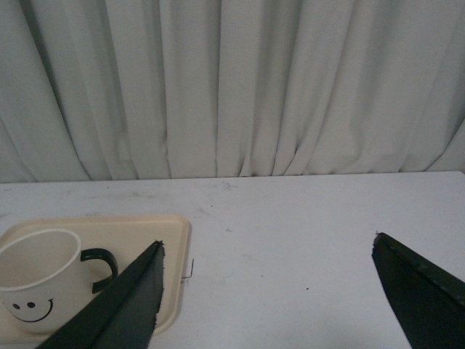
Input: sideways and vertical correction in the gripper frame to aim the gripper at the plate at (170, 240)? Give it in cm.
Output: It's 11 cm to the left and 26 cm down.
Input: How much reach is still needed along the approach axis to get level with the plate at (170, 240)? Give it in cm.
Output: 29 cm from the fingertips.
